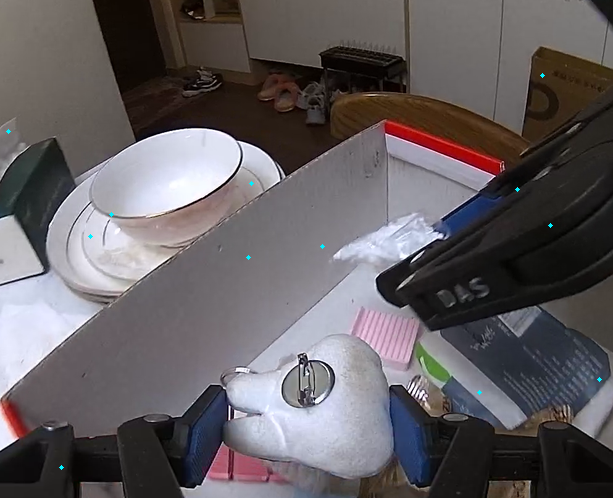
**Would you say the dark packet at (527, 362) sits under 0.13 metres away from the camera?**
No

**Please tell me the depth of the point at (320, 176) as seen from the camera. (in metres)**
About 0.272 metres

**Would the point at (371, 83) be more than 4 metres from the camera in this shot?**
No

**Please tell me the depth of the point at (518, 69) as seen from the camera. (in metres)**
About 1.548 metres

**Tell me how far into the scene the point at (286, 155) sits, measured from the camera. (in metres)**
About 1.954 metres

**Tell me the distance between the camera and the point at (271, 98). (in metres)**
About 2.357 metres

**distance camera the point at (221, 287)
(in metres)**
About 0.246 metres

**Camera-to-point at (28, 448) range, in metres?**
About 0.078 metres

